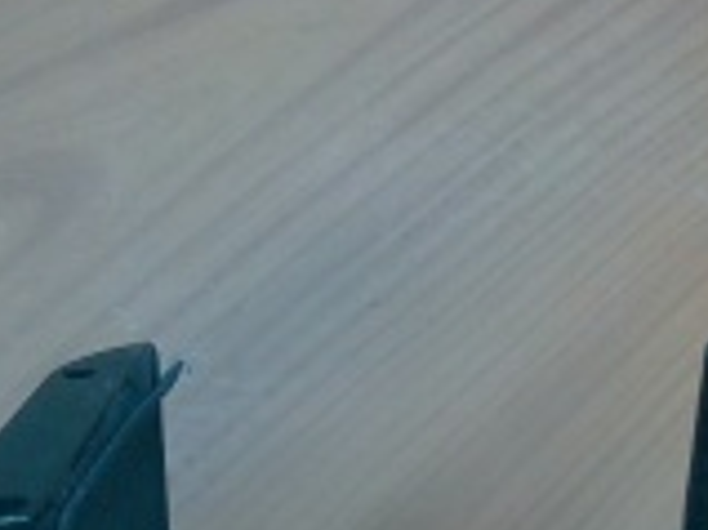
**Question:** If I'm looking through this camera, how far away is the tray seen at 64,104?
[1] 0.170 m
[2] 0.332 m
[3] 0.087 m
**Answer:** 1

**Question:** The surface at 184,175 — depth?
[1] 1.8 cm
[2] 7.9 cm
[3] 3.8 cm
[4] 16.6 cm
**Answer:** 4

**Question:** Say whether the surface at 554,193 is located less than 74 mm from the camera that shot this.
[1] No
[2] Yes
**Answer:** 1

